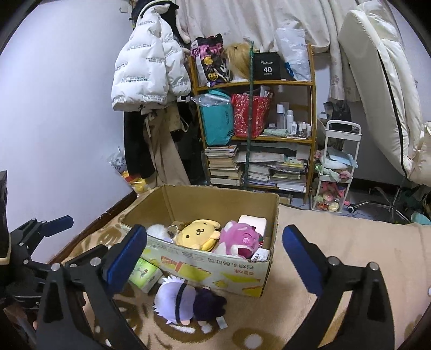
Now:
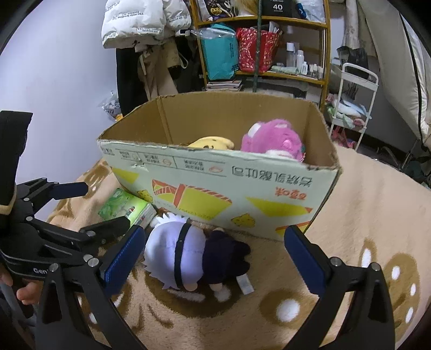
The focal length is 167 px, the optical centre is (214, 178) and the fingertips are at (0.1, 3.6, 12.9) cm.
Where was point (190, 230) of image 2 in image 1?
[185, 288]
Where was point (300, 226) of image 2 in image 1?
[257, 288]
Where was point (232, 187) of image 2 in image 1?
[210, 267]
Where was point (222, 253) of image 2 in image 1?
[206, 303]
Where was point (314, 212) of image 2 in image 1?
[263, 281]
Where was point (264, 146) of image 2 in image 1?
[231, 242]
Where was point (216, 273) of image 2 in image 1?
[202, 315]
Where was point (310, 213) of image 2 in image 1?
[260, 281]
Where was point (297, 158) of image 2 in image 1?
[253, 248]
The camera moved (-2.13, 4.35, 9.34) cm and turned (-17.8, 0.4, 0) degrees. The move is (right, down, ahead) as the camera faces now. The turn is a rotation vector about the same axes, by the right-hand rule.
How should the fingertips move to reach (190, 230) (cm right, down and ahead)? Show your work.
In image 1: (185, 288)
Lens distortion: too large to triangulate
Estimated depth ≈ 15.5 cm
Right of the camera ≈ -2.4 cm
Down from the camera ≈ 5.0 cm
From the fingertips = (right, down, depth) - fingertips = (-2.4, 5.0, 15.5) - (0.1, 3.6, 12.9) = (-2.5, 1.4, 2.6) cm
Would closing now pinch that exact spot? no
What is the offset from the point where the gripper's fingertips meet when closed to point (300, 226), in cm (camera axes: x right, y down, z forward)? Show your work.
In image 1: (257, 288)
Lens distortion: large, but it has little effect on this depth
Without the rotation = (257, 288) rotated by (17.8, -0.4, 0) degrees = (250, 224)
Parallax in x = 250 - 300 = -50 px
Pixels from centre = 250 - 214 = 36 px
Depth = (focal length * move right - pixels from centre * move ahead) / parallax = (167 * (-2.13) - 36 * 9.34) / (-50) = (-355.71 - 336.24) / (-50) = -691.95 / (-50) = 13.8 cm
Right of the camera ≈ 8.1 cm
Down from the camera ≈ 4.5 cm
From the fingertips = (right, down, depth) - fingertips = (8.1, 4.5, 13.8) - (0.1, 3.6, 12.9) = (8.0, 0.9, 0.9) cm
Would closing now pinch that exact spot? no
